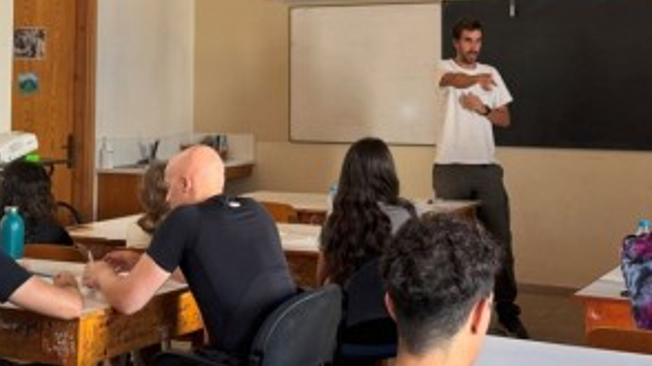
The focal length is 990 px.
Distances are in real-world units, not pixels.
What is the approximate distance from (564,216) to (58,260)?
3.81 metres

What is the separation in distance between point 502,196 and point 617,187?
108 centimetres

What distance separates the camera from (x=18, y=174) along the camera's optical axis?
13.5ft

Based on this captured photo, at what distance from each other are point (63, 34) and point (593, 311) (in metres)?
4.71

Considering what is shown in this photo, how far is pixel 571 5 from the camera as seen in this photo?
6.48 meters

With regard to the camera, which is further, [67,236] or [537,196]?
[537,196]

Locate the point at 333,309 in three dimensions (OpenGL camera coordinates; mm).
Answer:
(25, -362, -2851)

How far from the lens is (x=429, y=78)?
22.8 ft

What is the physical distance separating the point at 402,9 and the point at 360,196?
382cm

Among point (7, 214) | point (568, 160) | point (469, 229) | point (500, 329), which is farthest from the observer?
point (568, 160)

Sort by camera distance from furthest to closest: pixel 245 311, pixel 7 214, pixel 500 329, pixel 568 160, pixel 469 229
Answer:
pixel 568 160, pixel 500 329, pixel 7 214, pixel 245 311, pixel 469 229

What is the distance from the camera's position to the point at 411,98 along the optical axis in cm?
704

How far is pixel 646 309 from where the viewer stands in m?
2.68

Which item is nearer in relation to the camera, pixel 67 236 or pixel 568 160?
pixel 67 236

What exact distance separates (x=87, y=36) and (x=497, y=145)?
115 inches

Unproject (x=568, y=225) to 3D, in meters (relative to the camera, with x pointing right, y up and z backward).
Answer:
(1.62, -0.28, -6.56)

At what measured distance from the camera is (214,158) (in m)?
2.94

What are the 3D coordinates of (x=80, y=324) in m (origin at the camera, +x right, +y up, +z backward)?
(-0.66, -0.38, -2.74)

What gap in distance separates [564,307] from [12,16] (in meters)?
3.82

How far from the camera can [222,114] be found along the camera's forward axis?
780 cm

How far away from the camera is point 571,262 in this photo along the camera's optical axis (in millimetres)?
6563

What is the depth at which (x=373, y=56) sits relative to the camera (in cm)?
716

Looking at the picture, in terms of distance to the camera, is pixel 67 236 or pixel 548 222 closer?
pixel 67 236
